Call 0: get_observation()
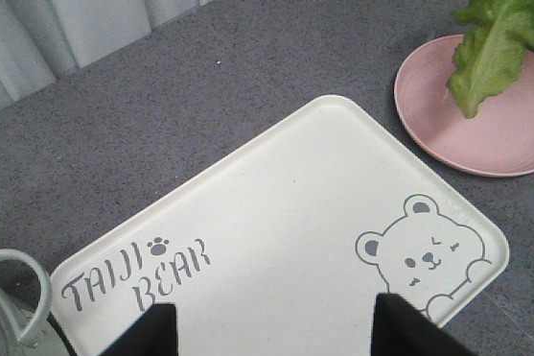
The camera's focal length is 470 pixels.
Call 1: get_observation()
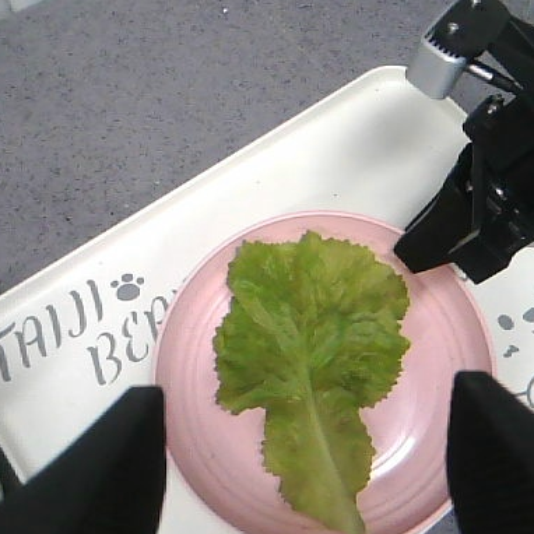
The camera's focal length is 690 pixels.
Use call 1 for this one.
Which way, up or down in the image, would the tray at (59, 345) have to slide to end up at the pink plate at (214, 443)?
down
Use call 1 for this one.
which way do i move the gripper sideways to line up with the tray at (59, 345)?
left
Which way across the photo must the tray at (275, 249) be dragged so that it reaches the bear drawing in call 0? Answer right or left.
right
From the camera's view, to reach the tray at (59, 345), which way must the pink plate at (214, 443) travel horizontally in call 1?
left
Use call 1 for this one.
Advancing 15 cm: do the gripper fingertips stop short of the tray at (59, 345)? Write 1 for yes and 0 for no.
1
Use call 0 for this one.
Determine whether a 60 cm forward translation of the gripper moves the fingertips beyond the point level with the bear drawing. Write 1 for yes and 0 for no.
1
